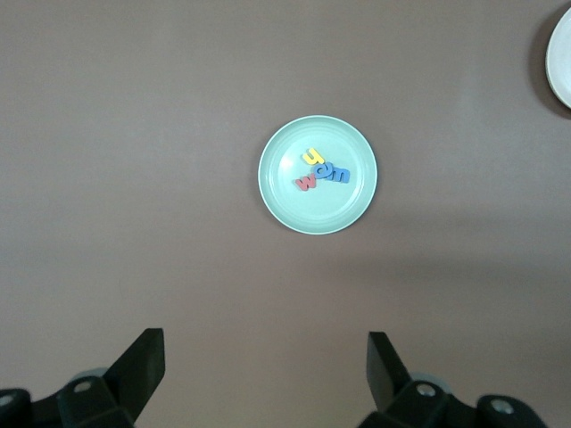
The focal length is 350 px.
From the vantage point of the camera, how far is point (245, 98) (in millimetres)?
596

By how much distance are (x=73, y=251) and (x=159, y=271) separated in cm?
16.5

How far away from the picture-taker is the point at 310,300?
0.636m

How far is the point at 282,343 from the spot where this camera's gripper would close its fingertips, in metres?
0.514

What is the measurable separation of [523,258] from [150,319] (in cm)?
69.3

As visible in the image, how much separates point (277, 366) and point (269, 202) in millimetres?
312

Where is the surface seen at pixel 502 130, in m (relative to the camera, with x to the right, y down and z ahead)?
(0.369, -0.150, 0.590)

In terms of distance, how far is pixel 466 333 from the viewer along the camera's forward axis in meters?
0.635

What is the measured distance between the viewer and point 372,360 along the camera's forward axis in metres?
0.142

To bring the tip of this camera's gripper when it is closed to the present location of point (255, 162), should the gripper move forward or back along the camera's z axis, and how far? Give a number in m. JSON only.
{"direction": "forward", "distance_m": 0.444}

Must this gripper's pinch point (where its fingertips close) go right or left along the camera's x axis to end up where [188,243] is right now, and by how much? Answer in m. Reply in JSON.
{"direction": "left", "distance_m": 0.171}

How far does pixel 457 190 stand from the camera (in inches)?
23.77

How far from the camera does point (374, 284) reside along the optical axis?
629 millimetres

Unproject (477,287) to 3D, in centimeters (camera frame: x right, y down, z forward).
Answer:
(34.4, 12.7, 62.4)

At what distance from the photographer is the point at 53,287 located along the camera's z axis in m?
0.647

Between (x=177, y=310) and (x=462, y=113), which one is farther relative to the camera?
(x=177, y=310)

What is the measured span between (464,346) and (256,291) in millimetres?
400

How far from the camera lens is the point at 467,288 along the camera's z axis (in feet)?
2.049

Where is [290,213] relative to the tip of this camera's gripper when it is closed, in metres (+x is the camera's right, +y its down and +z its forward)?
(0.014, -0.070, 0.442)

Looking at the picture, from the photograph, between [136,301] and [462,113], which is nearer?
[462,113]

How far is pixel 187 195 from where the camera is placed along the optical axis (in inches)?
24.38

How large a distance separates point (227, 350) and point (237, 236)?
0.724 ft

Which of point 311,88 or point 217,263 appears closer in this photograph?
point 311,88

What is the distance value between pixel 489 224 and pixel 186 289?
559mm

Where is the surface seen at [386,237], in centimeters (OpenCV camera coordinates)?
(17.6, 3.5, 61.8)
